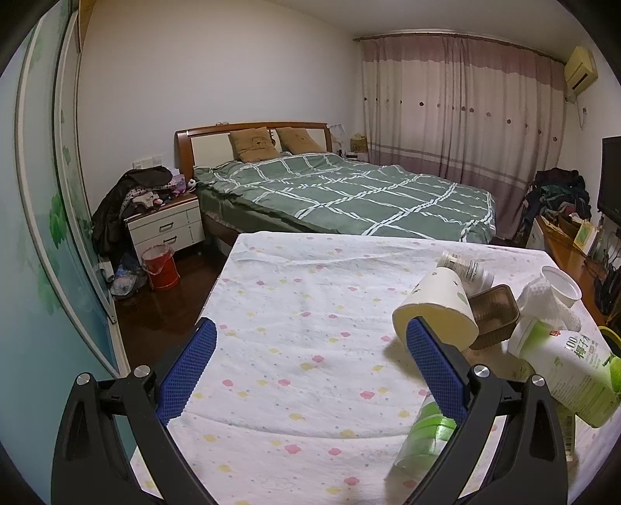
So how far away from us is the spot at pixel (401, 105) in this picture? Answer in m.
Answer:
2.522 m
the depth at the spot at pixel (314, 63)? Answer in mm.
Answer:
2248 mm
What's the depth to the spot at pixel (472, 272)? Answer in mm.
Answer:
252 mm
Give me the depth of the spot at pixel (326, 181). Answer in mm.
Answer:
1626 mm
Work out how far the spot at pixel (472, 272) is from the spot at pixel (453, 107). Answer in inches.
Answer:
118.2 in
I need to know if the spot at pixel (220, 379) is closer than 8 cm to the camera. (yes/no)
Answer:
no
